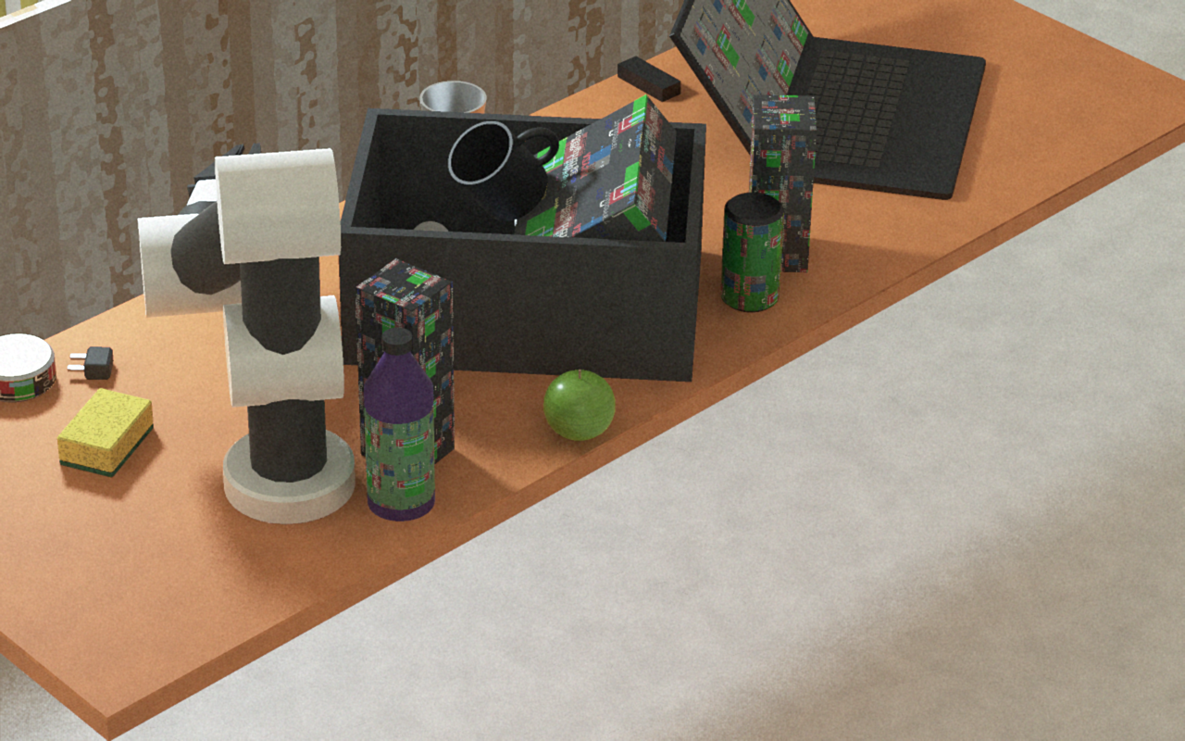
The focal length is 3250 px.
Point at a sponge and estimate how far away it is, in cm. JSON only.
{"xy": [106, 433], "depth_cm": 335.8}
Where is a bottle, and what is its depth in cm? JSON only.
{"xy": [399, 433], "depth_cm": 323.8}
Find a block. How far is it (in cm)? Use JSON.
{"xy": [649, 79], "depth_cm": 400.6}
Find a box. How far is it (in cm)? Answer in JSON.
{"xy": [609, 180], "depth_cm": 347.6}
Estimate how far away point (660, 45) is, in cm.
463.9
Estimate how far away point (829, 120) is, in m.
3.943
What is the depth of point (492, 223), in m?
3.704
